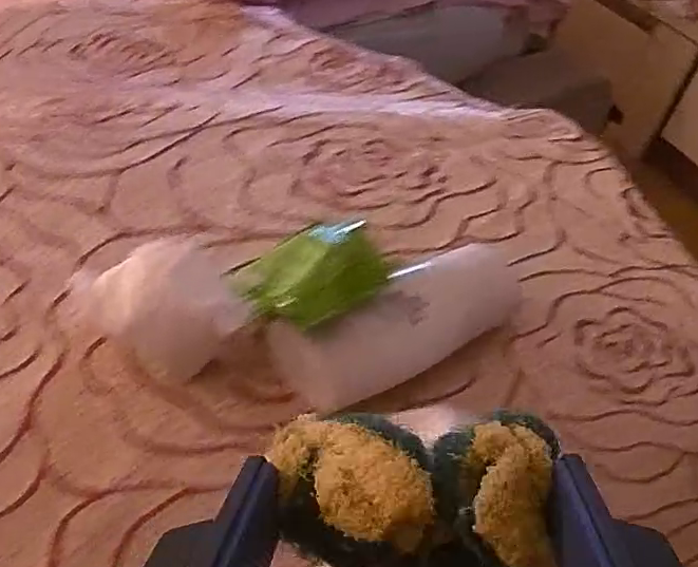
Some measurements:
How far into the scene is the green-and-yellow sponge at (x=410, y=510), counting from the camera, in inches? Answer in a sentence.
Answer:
In this image, the depth of the green-and-yellow sponge at (x=410, y=510) is roughly 4.2 in.
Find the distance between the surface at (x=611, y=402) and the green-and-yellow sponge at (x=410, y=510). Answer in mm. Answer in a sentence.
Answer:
The distance separating the surface at (x=611, y=402) and the green-and-yellow sponge at (x=410, y=510) is roughly 168 mm.
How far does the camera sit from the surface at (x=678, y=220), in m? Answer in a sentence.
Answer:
Measured from the camera, the surface at (x=678, y=220) is 1.522 m away.
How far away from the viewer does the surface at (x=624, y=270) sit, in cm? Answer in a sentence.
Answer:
Relative to the camera, the surface at (x=624, y=270) sits at a depth of 31.1 cm.
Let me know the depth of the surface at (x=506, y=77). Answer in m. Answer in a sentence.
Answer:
The estimated depth of the surface at (x=506, y=77) from the camera is 1.175 m.
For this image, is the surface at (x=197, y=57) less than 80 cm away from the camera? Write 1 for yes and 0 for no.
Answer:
1
